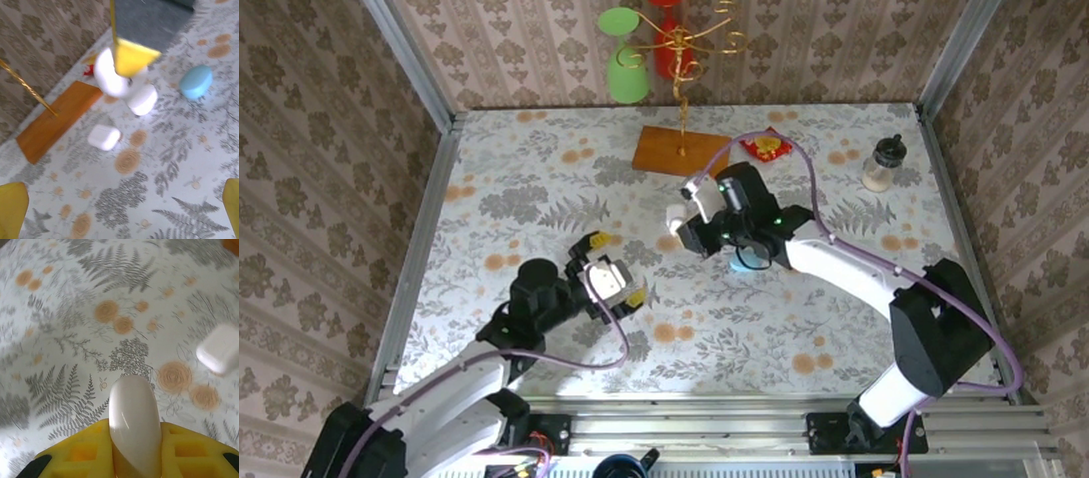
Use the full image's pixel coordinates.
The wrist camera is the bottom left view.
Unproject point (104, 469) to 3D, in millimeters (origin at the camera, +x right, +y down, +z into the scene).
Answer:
(-5, 34, 60)

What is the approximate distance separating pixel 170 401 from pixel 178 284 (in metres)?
0.169

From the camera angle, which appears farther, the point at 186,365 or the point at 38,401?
the point at 38,401

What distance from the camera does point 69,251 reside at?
38.7 cm

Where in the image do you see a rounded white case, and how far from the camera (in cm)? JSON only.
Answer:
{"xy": [132, 413], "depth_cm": 7.4}

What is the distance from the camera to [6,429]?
289 mm

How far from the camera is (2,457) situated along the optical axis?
0.275m

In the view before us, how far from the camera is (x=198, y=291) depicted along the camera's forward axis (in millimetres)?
262

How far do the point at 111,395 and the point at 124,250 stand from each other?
0.326 metres

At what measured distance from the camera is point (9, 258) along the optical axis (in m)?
0.447

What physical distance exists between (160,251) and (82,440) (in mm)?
323

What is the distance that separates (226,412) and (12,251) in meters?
0.528

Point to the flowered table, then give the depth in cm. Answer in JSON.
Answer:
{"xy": [49, 338], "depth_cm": 32.3}

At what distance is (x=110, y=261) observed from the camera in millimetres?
340

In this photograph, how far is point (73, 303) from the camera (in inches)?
13.11

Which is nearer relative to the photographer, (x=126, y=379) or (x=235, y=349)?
(x=126, y=379)

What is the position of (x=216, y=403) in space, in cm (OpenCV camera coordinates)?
(10.7, 5.0, 20.7)

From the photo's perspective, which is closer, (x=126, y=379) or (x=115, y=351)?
(x=126, y=379)

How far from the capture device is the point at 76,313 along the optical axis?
0.323 meters
